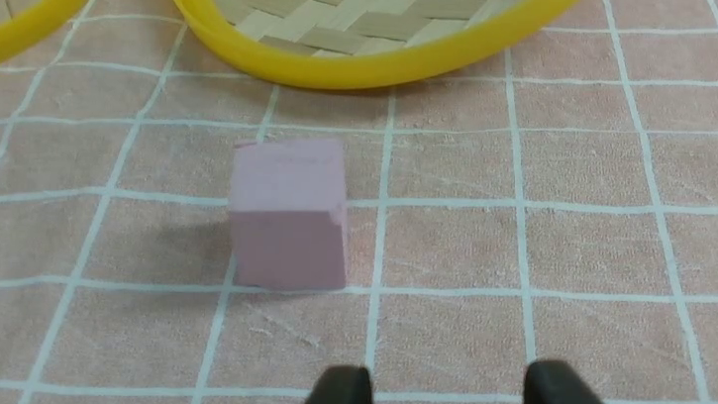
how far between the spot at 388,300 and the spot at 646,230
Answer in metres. 0.092 m
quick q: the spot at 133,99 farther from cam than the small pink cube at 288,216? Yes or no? yes
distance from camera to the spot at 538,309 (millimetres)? 278 mm
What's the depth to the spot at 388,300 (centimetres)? 28.4 cm
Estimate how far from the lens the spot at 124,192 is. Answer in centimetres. 32.8 cm
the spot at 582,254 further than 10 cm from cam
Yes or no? yes
